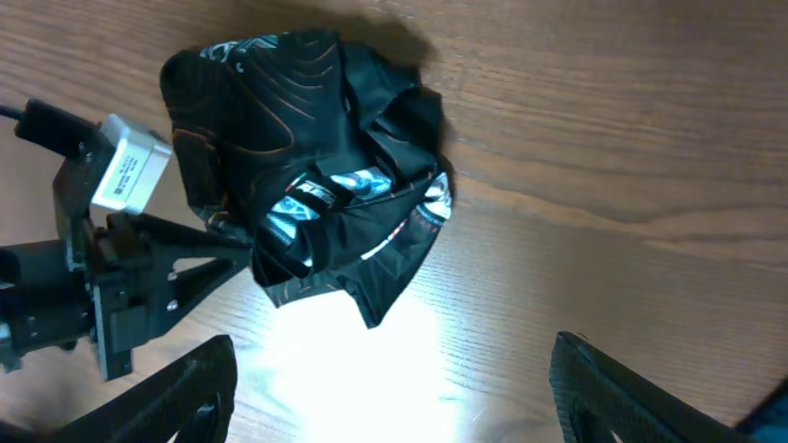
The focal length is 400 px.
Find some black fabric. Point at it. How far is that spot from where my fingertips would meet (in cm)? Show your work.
Where the fingertips would meet: at (389, 366), depth ≈ 9.5 cm
Black fabric: at (297, 111), depth ≈ 28.2 cm
Ahead = object depth − fingertip depth = 28.2 − 9.5 = 18.7 cm
Right of the fingertips ≈ -6.6 cm
Down from the fingertips ≈ -11.1 cm
Straight-line distance = √(ahead² + right² + down²) = √(18.7² + (-6.6)² + (-11.1)²) = 22.7 cm
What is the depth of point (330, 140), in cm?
28.2
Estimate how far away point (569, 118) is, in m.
0.309
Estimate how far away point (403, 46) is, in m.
0.317
